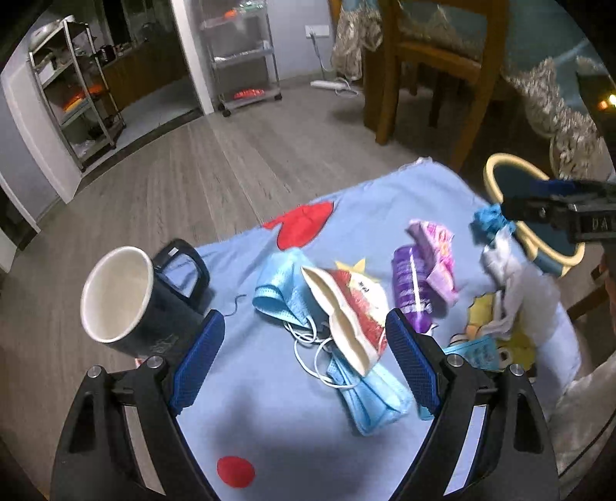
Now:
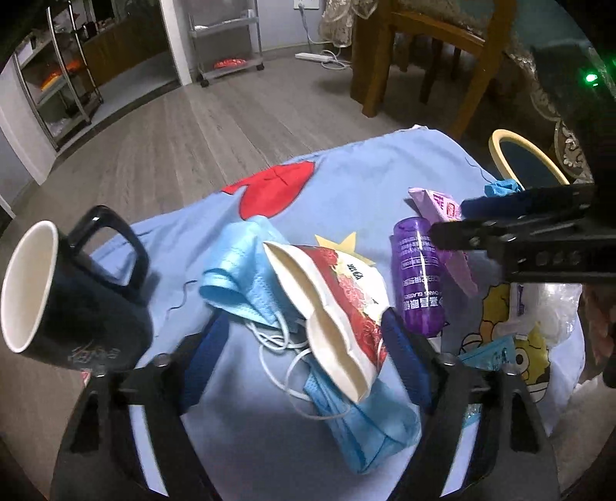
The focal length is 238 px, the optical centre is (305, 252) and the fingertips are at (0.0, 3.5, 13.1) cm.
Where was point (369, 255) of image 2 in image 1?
[374, 275]
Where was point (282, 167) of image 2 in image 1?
[308, 207]
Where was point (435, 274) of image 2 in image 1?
[424, 288]
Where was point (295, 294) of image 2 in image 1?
[322, 301]
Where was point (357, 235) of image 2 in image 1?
[366, 260]
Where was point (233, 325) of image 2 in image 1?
[274, 326]
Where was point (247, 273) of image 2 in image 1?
[288, 288]
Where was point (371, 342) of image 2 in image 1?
[374, 335]
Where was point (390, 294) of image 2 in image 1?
[389, 302]
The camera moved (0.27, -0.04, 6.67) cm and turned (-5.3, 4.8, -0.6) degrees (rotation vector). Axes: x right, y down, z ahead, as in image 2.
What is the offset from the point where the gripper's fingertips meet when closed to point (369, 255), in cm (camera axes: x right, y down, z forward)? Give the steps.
In image 1: (374, 275)
Lens distortion: too large to triangulate
Estimated depth ≈ 18.5 cm
Right of the camera ≈ 5.2 cm
Down from the camera ≈ 0.3 cm
Offset = (right, down, depth) - fingertips = (5.2, 0.3, 18.5) - (0.0, 3.5, 13.1) = (5.2, -3.2, 5.4) cm
Would closing now pinch that exact spot? no
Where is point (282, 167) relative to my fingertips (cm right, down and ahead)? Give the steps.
In image 1: (308, 207)
Lens distortion: too large to triangulate
Estimated depth ≈ 22.2 cm
Right of the camera ≈ -2.2 cm
Down from the camera ≈ -8.4 cm
Offset = (right, down, depth) - fingertips = (-2.2, -8.4, 22.2) - (0.0, 3.5, 13.1) = (-2.2, -11.9, 9.1) cm
Would closing now pinch that exact spot? no
